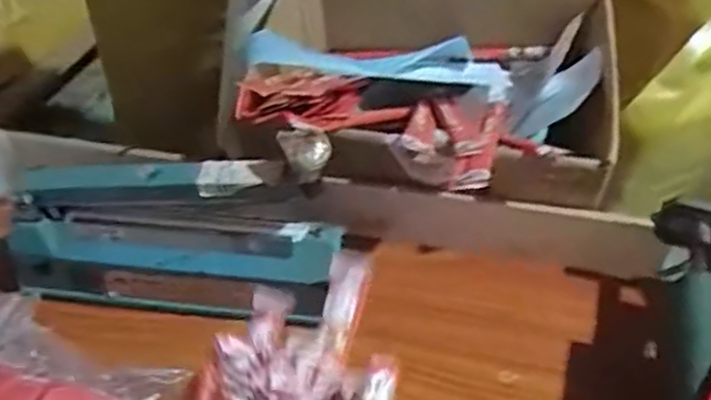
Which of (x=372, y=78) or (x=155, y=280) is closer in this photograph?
(x=155, y=280)

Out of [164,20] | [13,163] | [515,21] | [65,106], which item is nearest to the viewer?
[13,163]

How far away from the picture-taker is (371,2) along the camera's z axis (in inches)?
34.36

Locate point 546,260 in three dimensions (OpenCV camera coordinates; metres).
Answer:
(0.183, 0.058, 0.710)

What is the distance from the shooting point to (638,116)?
41.78 inches

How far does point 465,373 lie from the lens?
2.090 ft

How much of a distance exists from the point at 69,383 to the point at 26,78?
1034 millimetres

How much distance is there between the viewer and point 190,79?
3.492ft

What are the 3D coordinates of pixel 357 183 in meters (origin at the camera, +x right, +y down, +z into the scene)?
(0.002, -0.016, 0.701)

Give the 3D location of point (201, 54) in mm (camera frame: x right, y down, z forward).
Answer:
(-207, -195, 991)

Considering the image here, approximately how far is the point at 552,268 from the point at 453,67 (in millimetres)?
273

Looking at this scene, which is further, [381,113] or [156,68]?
[156,68]

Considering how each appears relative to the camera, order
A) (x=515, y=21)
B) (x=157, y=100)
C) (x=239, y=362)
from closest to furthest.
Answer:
1. (x=239, y=362)
2. (x=515, y=21)
3. (x=157, y=100)

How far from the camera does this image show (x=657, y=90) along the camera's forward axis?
103.3 cm

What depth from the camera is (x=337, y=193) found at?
2.334 ft

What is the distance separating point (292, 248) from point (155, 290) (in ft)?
0.449

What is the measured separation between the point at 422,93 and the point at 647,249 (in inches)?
11.29

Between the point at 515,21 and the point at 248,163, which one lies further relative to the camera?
the point at 515,21

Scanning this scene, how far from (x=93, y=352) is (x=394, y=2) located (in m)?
0.509

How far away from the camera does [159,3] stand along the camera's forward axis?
3.352 feet

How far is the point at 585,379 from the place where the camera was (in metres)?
0.635

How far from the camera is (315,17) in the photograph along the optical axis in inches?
35.86

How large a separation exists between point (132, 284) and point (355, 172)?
0.749 ft
